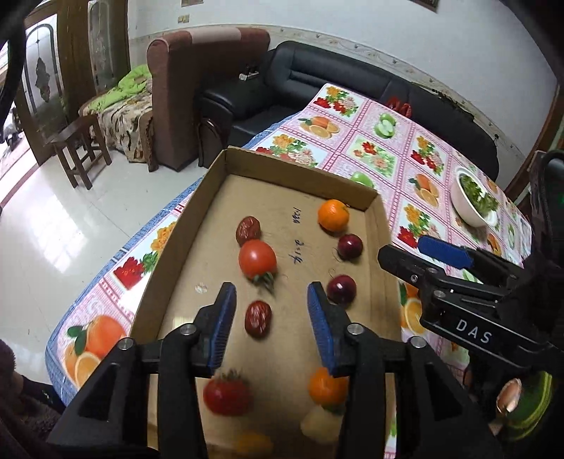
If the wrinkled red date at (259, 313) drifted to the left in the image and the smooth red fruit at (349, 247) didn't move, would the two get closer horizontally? no
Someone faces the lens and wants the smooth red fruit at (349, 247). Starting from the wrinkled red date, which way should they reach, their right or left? left
